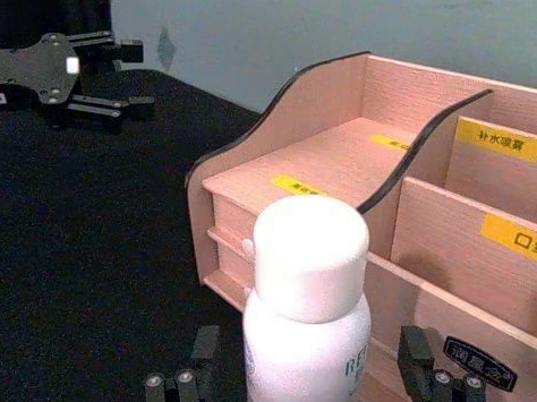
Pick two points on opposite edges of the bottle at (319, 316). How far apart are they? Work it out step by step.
Actual span ≈ 4.2 cm
Endpoints: (244, 318), (369, 316)
Apparent span = sqrt((369 - 244)^2 + (318 - 316)^2) = 125 px
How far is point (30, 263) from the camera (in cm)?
34.8
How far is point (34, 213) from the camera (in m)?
0.412
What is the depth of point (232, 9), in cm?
62.1
